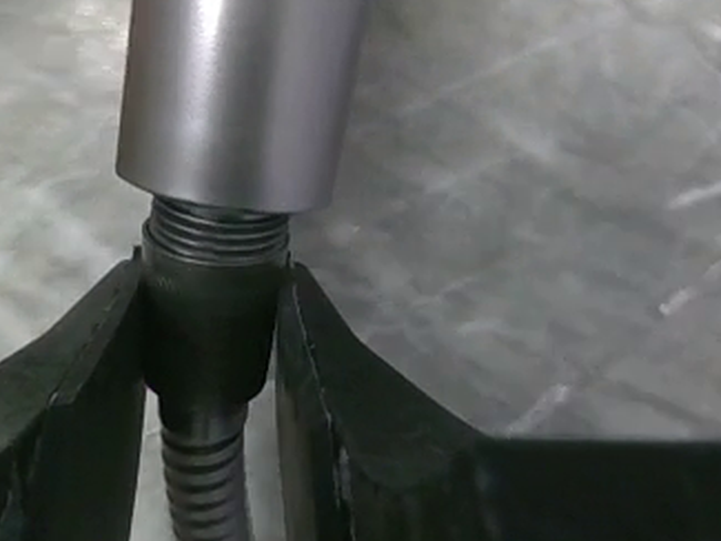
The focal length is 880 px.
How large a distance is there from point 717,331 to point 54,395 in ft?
0.40

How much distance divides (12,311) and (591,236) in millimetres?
116

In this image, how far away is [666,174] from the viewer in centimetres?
15.7

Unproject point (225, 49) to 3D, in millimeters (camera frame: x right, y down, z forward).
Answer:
(-19, -30, 117)

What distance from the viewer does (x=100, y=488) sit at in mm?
103

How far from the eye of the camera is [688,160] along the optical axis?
15.5 cm

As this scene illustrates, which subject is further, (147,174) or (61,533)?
(147,174)

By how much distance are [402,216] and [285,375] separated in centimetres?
5.3

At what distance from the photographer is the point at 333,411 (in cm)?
8.7

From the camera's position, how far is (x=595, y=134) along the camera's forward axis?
156 mm

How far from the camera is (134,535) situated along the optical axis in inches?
7.55

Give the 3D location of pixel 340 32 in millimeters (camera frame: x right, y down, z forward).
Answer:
(-3, -34, 123)

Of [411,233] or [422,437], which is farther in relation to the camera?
[411,233]

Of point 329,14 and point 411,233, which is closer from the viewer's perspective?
point 329,14

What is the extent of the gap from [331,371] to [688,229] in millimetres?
87

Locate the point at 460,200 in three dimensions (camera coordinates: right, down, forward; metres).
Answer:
(0.018, -0.013, 0.162)

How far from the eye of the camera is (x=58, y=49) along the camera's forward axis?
16.0cm

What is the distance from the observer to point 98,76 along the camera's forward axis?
16.1cm

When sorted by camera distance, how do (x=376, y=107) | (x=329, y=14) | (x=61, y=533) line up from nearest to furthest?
(x=61, y=533) → (x=329, y=14) → (x=376, y=107)

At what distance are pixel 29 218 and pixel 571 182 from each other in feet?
0.34

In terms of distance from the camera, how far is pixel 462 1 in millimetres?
151

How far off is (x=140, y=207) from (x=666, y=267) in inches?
3.82

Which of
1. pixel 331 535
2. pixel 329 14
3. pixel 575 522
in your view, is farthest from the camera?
pixel 329 14
